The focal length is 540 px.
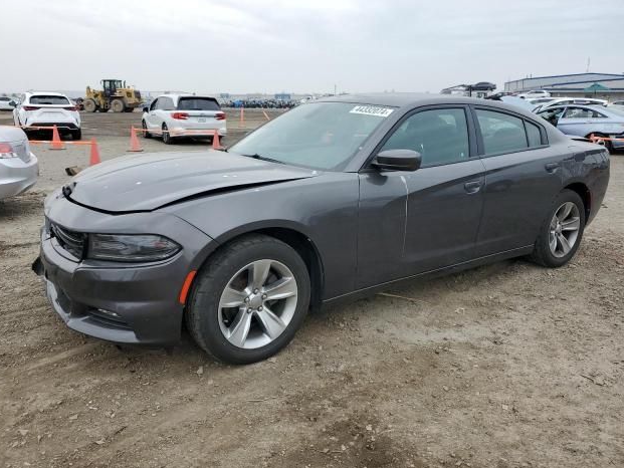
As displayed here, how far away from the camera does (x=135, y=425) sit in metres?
2.61

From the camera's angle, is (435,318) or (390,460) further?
(435,318)

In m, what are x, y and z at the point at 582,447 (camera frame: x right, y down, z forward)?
(1.27, 1.01, 2.54)

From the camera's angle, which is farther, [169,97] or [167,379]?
[169,97]

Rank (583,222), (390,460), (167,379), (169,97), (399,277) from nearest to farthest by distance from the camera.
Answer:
(390,460) < (167,379) < (399,277) < (583,222) < (169,97)

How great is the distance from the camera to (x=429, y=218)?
373 centimetres

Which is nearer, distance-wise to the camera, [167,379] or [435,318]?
[167,379]

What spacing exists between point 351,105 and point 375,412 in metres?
2.29

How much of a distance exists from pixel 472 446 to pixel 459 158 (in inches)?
85.6

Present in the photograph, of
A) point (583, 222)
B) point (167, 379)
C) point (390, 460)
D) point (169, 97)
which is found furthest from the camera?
point (169, 97)

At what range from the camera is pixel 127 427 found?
2597 millimetres

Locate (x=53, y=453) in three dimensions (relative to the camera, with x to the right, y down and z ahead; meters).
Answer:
(-1.15, 0.98, 2.40)

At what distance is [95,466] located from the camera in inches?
91.7

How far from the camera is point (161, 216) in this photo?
2779 mm

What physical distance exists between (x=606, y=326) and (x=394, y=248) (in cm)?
168

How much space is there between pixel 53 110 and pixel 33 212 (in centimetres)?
1141

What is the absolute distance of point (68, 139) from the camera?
17846 mm

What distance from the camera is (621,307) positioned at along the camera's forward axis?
13.8 ft

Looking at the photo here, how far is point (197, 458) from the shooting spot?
2.40 meters

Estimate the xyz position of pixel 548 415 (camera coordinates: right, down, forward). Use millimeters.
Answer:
(1220, 937, 2788)

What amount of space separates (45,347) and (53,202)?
35.6 inches

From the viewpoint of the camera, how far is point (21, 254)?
504cm

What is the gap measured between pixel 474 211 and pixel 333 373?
5.57 feet
